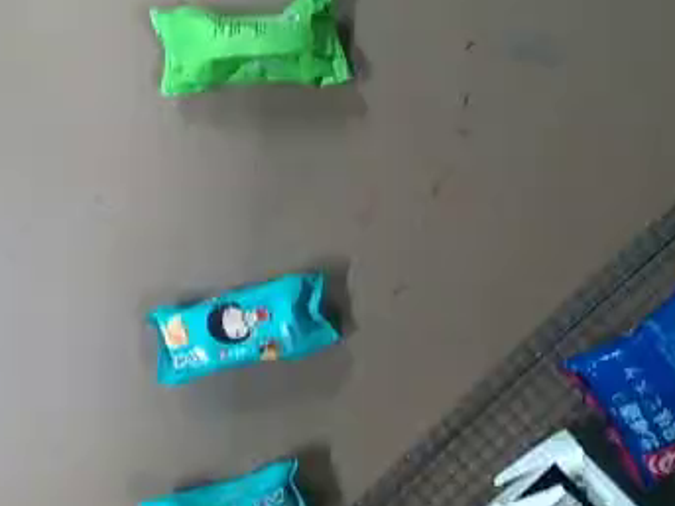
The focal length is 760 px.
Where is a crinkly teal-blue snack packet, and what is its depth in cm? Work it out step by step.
Pixel: (272, 319)
Endpoints: (159, 345), (320, 310)
Size in the image = √((320 - 159)² + (345 - 310)²) = 165 px
Physical size ≈ 11.3 cm
Distance = focal length · physical size / size in the image = 760 · 11.3 / 165 = 52.0 cm
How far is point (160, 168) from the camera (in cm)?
53.3
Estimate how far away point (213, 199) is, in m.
0.535
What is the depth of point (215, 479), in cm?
57.3
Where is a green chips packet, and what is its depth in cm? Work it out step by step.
Pixel: (215, 50)
Endpoints: (163, 57), (337, 34)
Size in the image = √((337 - 163)² + (57 - 34)²) = 176 px
Physical size ≈ 11.4 cm
Distance = focal length · physical size / size in the image = 760 · 11.4 / 176 = 49.2 cm
